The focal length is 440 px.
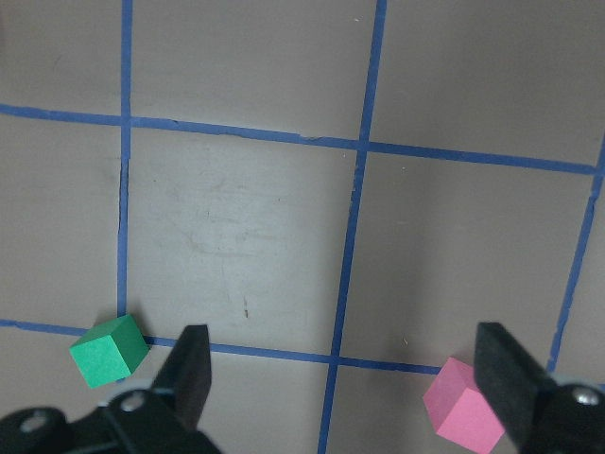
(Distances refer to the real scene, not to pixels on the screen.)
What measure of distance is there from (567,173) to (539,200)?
0.038 metres

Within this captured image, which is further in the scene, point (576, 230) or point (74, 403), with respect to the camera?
point (74, 403)

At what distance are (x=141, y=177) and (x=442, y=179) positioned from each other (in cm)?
30.6

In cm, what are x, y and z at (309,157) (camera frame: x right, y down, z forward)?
(-0.1, -6.8, 44.3)

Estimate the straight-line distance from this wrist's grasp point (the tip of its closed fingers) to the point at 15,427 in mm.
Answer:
100

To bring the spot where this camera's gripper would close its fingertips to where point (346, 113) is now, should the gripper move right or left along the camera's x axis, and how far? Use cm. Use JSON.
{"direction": "right", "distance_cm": 2.4}

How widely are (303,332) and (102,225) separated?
0.242 m

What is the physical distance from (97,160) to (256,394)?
307mm

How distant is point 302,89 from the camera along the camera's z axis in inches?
16.88

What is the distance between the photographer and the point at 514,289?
1.540 ft

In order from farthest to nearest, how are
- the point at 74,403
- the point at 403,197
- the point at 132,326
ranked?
the point at 74,403 → the point at 132,326 → the point at 403,197

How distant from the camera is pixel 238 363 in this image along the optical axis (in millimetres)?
496

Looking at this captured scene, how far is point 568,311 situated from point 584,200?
0.398 feet

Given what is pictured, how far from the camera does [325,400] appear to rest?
0.504 m

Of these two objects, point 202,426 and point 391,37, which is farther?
point 202,426

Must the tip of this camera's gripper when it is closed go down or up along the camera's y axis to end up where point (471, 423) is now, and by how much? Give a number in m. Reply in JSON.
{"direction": "down", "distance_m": 0.159}

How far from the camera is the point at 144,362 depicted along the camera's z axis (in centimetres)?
49.8

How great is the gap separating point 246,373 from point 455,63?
1.281 feet

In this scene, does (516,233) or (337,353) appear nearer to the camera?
(516,233)

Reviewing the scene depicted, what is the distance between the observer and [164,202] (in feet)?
1.498

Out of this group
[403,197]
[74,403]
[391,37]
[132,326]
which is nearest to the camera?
[391,37]

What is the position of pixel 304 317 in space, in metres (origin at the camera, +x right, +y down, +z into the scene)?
(-0.006, 0.100, 0.481)

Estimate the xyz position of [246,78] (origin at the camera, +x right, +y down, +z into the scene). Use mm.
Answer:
(-62, -142, 428)

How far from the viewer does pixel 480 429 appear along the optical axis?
0.441 meters

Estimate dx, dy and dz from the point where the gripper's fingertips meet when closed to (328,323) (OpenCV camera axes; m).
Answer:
(0.008, 0.069, 0.323)

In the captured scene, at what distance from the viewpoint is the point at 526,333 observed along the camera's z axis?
48.0 centimetres

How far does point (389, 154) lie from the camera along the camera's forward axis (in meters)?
0.441
